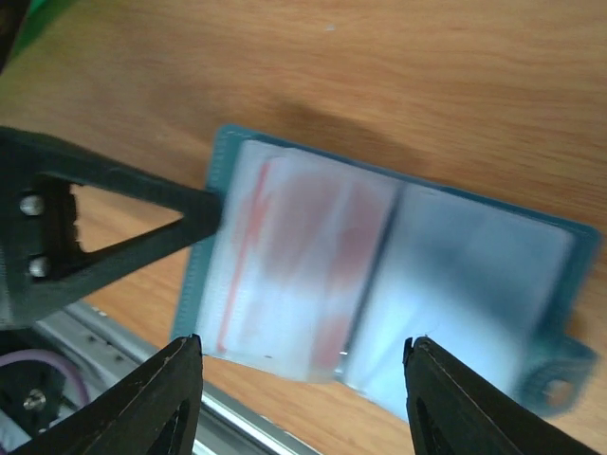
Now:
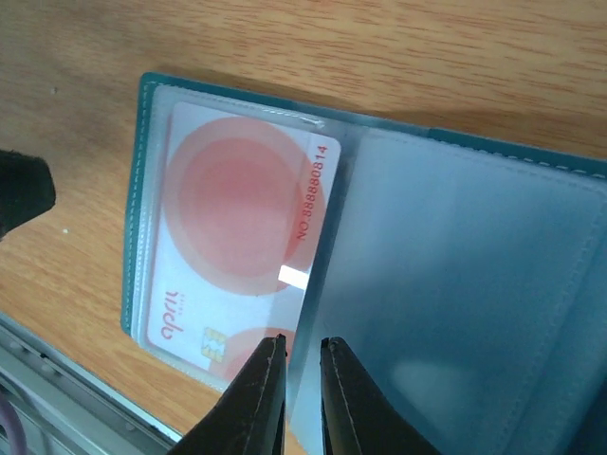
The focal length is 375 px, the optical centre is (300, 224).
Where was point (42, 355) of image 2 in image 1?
[107, 343]
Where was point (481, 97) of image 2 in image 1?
[455, 161]
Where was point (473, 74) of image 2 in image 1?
[451, 148]
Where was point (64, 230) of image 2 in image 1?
hidden
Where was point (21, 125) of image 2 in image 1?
[130, 160]
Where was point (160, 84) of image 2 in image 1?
[249, 140]
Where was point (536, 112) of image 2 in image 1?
[486, 172]
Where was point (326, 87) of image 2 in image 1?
[361, 149]
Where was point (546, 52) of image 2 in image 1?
[491, 139]
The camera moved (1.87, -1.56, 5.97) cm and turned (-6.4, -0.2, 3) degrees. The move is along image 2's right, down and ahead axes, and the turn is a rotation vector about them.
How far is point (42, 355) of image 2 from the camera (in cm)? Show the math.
In image 1: (107, 343)
Lens distortion: small
Corrected for the turn = (107, 343) rotated by (6.4, 0.2, -3) degrees = (120, 308)
Disparity in x = 120 - 42 = 78 px
Pixels from centre = 120 - 300 = -180 px
Depth = (focal length × move right - pixels from centre × move ahead) / disparity = (375 × 1.87 - (-180) × 5.97) / 78 = (701.25 - (-1074.6)) / 78 = 1775.85 / 78 = 22.8 cm
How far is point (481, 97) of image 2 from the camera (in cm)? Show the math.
In image 1: (455, 161)
Lens distortion: small
Corrected for the turn = (455, 161) rotated by (6.4, 0.2, -3) degrees = (456, 108)
Disparity in x = 456 - 481 = -25 px
Pixels from centre = 456 - 300 = 156 px
Depth = (focal length × move right - pixels from centre × move ahead) / disparity = (375 × 1.87 - 156 × 5.97) / (-25) = (701.25 - 931.32) / (-25) = -230.07 / (-25) = 9.2 cm
